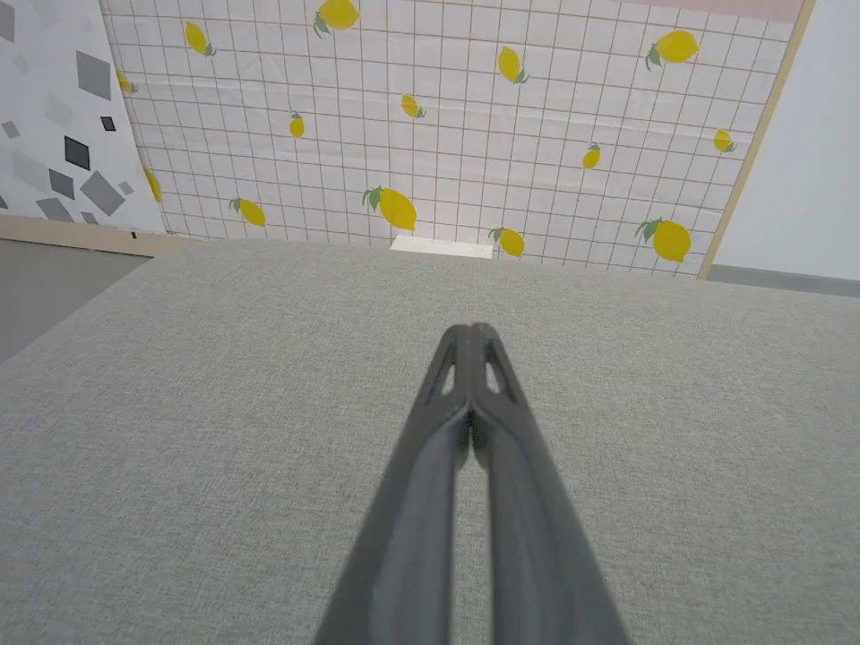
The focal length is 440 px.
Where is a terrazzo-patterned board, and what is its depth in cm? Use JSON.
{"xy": [529, 126], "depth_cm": 84.0}
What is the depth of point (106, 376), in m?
0.285
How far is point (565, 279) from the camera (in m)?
0.421
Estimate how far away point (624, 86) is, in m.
0.786
